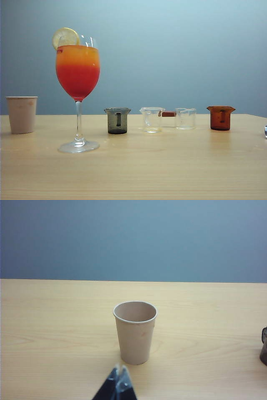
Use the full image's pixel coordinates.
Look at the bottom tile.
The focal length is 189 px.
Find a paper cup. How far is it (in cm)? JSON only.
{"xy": [134, 333], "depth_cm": 28.9}
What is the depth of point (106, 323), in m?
0.451
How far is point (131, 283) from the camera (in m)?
0.701
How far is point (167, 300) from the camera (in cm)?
57.0
